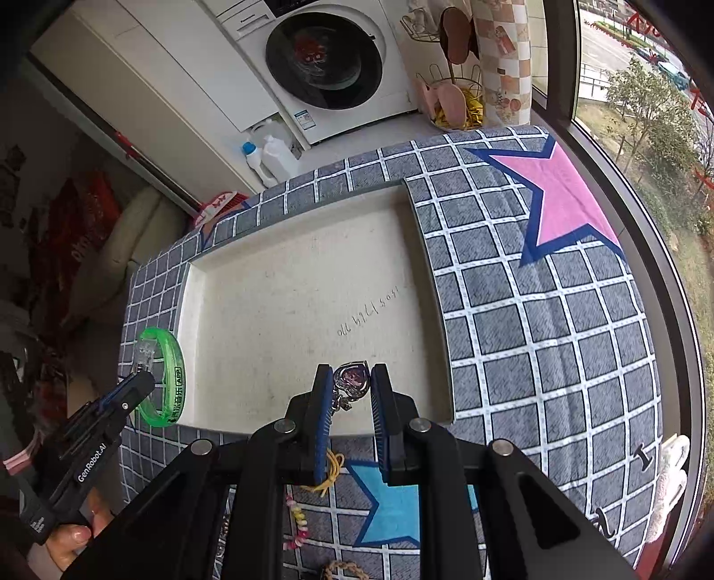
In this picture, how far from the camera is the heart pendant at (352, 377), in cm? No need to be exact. Roughly 13 cm from the viewpoint.
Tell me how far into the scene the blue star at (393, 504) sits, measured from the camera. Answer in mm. 172 mm from the camera.
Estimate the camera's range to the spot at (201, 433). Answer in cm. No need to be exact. 26 cm from the camera.
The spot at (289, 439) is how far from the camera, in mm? The depth is 69 mm.
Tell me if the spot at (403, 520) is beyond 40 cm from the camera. no
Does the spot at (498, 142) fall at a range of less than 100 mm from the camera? no
